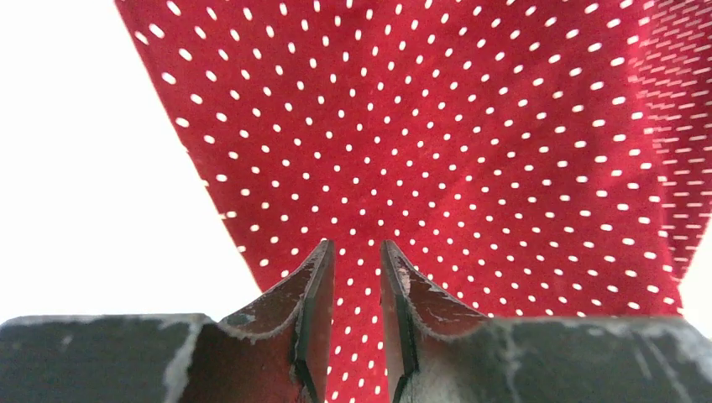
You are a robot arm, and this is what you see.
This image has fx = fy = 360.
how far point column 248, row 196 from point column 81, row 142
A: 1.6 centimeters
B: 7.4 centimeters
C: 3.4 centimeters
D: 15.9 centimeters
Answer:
B
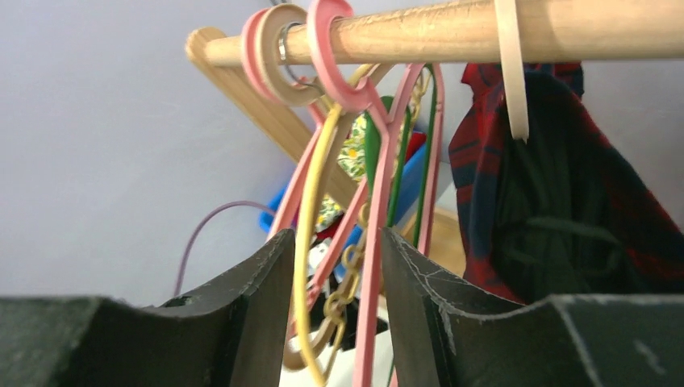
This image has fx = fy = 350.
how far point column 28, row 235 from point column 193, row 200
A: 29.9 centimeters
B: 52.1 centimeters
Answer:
A
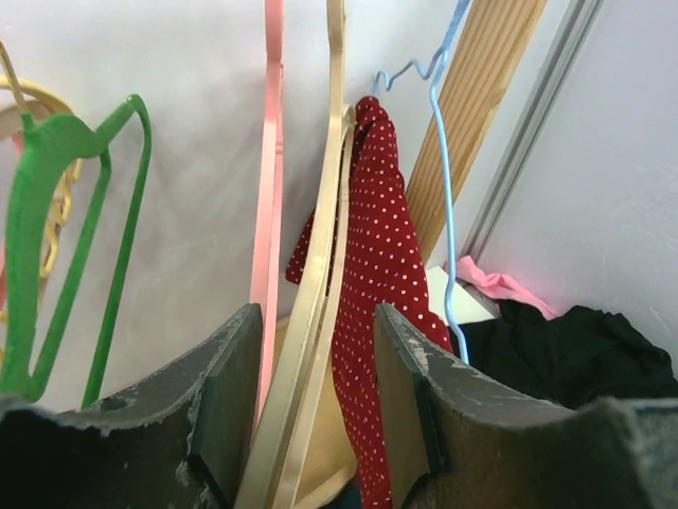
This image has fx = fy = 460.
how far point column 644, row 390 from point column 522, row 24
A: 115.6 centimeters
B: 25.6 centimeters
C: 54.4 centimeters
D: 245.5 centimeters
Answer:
C
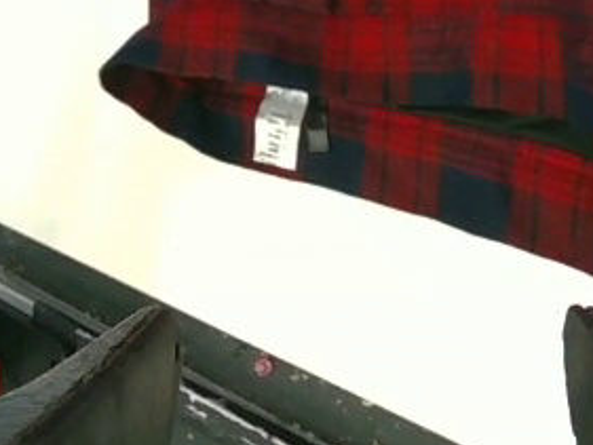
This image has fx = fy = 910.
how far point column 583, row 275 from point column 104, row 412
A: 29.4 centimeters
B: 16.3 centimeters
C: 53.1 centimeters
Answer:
A
